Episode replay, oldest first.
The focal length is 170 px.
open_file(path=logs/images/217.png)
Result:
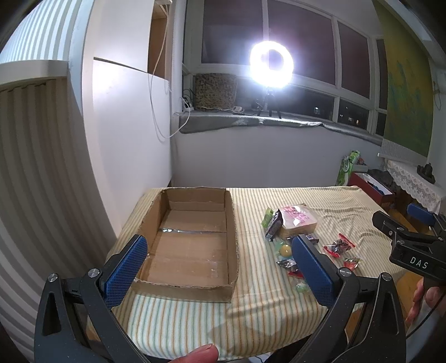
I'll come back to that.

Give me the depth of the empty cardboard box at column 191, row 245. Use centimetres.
Approximately 32.2 cm
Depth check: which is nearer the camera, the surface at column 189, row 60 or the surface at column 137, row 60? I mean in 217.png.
The surface at column 137, row 60
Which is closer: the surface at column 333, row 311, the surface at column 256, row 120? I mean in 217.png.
The surface at column 333, row 311
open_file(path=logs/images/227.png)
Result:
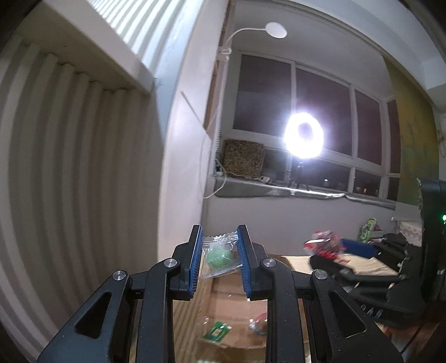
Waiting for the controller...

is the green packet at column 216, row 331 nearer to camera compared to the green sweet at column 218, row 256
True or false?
False
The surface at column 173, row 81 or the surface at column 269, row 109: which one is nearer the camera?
The surface at column 173, row 81
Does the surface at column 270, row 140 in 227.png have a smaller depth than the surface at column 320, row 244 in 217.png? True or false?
False
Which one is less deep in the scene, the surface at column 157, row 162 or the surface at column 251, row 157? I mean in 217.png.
The surface at column 157, row 162
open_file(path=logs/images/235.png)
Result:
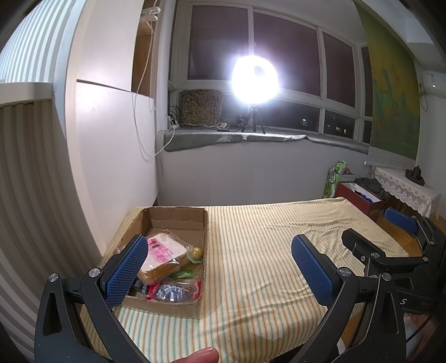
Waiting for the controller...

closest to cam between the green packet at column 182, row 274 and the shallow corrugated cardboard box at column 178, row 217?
The green packet
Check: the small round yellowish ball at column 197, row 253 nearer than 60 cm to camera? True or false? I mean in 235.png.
True
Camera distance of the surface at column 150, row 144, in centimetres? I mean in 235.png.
Approximately 75.5 cm
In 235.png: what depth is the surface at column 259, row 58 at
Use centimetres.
Approximately 75.7 cm
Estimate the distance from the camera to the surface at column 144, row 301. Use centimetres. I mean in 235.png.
Approximately 17.2 cm
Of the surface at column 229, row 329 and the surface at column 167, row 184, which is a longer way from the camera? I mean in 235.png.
The surface at column 167, row 184
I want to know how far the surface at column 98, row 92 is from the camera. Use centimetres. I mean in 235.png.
Approximately 28.2 cm
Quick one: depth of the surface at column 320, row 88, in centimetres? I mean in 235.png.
Approximately 145.9 cm
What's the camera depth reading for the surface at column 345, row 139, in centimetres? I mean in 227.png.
Approximately 154.0 cm
